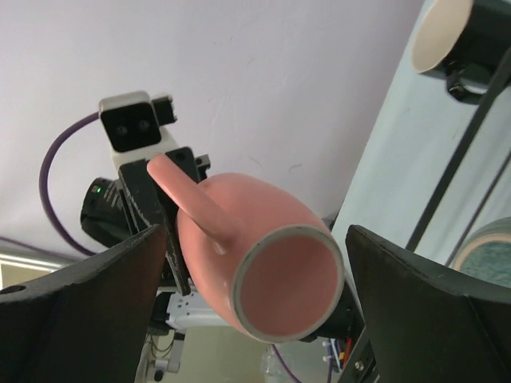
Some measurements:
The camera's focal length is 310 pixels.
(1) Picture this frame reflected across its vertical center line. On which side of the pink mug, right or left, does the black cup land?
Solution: left
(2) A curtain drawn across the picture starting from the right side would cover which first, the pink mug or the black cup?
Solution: the black cup
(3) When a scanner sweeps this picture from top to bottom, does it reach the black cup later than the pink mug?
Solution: no
